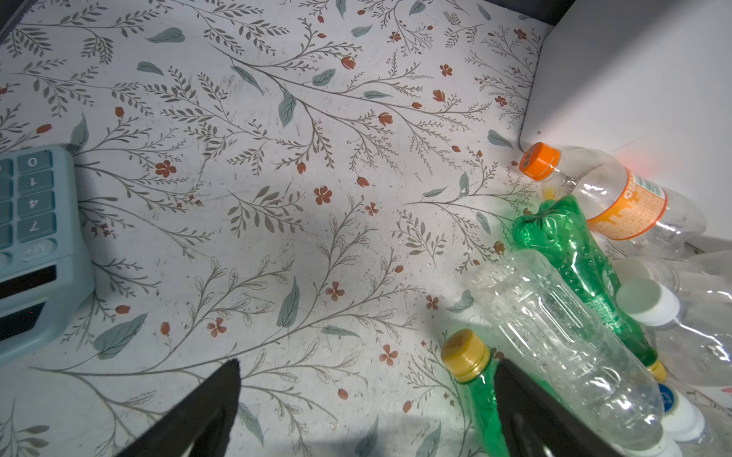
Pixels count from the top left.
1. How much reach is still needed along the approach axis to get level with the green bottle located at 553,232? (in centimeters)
It's 12.3 cm.
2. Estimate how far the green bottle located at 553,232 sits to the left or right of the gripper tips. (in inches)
Probably 6.1 in right.
